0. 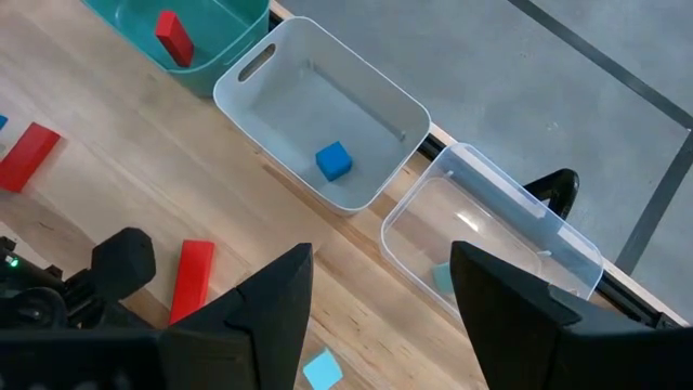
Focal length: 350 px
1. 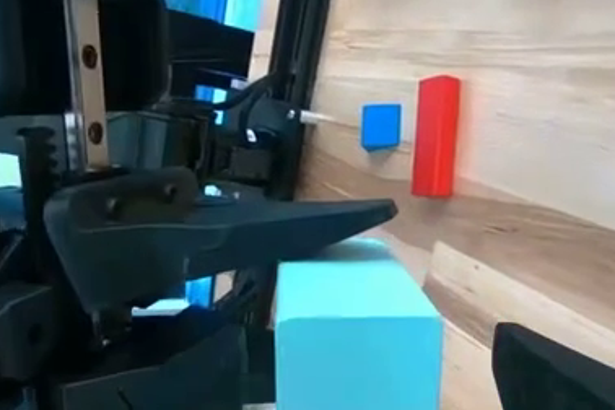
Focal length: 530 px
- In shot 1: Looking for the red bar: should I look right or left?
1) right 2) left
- 1)
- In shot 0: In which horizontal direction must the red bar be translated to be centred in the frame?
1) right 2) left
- 1)
